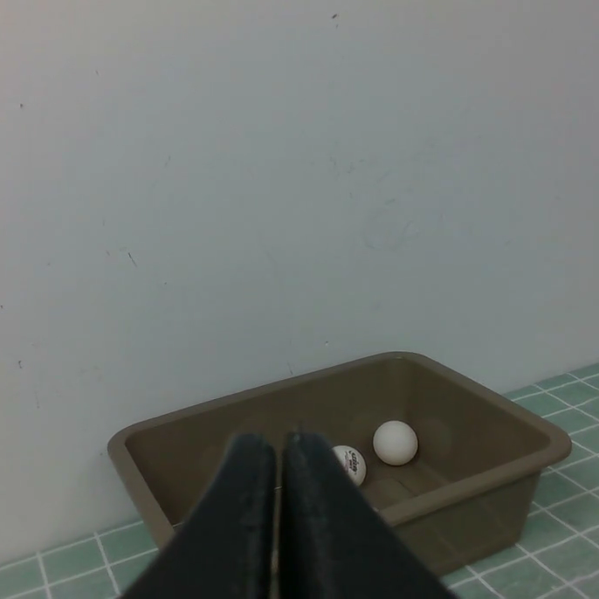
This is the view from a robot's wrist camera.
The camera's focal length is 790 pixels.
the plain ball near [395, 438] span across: 0.04 m
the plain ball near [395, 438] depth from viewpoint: 0.72 m
